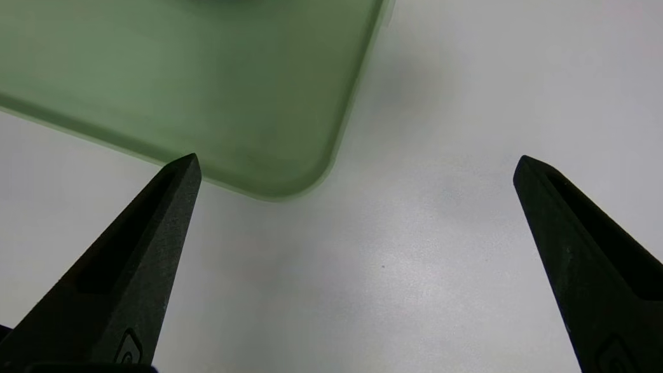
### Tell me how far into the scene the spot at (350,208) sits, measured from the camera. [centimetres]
24.2

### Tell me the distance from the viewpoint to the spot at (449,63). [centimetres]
22.7

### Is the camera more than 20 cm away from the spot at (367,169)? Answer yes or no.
Yes.

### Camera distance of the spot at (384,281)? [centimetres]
24.8

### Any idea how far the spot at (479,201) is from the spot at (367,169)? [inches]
2.6

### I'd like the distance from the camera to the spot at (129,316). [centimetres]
7.4

